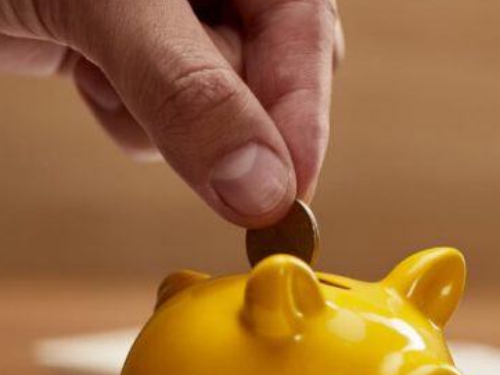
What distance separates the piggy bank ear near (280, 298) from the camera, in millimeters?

545 mm

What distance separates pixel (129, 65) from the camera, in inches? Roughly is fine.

23 in

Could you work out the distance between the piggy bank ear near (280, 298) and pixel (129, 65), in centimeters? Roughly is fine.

8 cm

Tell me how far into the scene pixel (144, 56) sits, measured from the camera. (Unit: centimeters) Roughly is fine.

58 cm

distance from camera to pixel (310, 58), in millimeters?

645 mm

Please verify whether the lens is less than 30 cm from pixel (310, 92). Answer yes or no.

no

